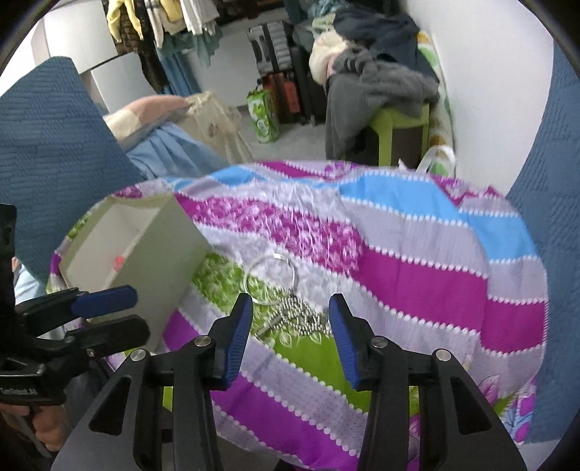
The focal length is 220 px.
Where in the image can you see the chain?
(305, 315)

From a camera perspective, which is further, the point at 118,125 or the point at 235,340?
the point at 118,125

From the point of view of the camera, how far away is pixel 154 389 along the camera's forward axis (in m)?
0.06

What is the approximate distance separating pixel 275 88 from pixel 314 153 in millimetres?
647

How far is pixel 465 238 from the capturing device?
196 mm

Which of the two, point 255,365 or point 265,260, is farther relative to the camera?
point 265,260

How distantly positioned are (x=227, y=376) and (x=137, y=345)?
71 mm

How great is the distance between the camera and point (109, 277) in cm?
34.3

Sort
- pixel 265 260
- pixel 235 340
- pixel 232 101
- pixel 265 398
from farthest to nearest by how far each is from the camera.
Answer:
1. pixel 232 101
2. pixel 265 260
3. pixel 265 398
4. pixel 235 340

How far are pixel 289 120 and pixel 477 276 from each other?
1686mm

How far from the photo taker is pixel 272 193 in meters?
0.34

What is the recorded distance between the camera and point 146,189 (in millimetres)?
386

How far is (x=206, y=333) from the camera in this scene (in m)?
0.23

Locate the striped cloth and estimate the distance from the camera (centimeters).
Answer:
(417, 283), 21.6 centimeters

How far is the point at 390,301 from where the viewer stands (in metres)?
0.22

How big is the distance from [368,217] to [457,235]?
0.12 meters

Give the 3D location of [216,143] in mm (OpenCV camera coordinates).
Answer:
(-268, -364, 741)

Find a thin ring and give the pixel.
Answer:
(270, 277)

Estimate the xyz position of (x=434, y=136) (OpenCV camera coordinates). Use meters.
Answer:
(0.483, -0.349, 0.560)

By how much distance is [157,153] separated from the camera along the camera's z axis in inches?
19.37
